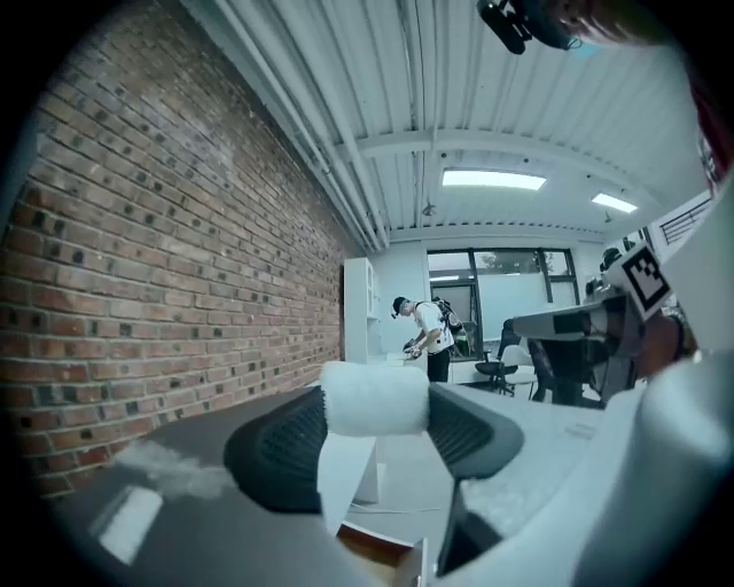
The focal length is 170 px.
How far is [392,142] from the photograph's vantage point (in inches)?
48.12

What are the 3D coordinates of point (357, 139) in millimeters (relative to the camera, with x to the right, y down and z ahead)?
(-129, -1516, 1313)

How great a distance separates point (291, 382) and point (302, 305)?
1.721 feet

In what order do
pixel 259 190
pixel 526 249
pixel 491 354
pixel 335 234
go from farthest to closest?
pixel 526 249 → pixel 491 354 → pixel 335 234 → pixel 259 190

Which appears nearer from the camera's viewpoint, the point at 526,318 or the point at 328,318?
the point at 526,318

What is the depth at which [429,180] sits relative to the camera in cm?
182.6

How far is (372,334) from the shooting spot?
230.9 cm

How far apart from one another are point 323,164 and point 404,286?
7.068ft

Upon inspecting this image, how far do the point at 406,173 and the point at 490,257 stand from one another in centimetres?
235.8

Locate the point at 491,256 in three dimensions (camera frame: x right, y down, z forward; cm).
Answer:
(237.0, -81.0, 295.4)

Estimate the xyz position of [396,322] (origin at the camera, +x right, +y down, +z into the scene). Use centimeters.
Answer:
(42.3, 42.3, 282.8)

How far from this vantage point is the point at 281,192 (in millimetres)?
952

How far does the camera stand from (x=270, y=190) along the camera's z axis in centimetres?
85.2

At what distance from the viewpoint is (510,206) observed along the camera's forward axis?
2092 millimetres

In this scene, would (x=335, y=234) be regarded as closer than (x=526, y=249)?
Yes

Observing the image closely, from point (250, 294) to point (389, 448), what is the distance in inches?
63.07

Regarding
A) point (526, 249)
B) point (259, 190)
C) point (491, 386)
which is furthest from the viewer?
point (526, 249)

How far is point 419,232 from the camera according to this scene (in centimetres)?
290.5

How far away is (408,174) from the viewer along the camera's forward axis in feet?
5.832

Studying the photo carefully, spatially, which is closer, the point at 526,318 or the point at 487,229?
the point at 526,318

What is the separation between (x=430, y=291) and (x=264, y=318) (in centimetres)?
256.2

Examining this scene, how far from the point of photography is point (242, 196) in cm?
66.9

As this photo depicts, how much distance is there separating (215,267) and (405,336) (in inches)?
103.51
